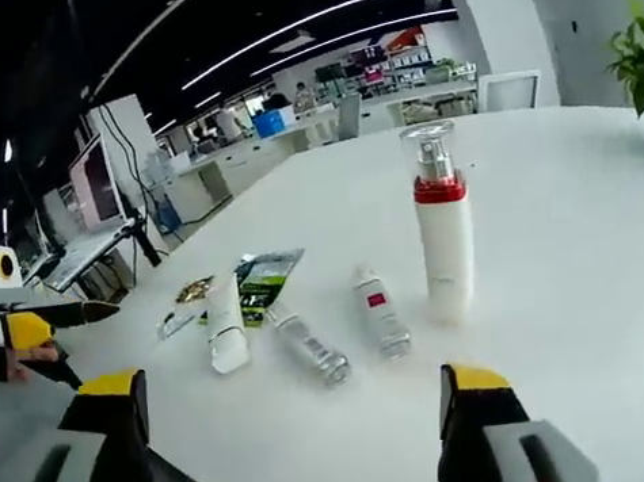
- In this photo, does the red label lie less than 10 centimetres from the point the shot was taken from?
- No.
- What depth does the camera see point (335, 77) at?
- 493.9 centimetres.
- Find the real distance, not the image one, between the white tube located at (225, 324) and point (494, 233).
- 33.8 centimetres.
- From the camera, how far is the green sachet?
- 41.0 centimetres.
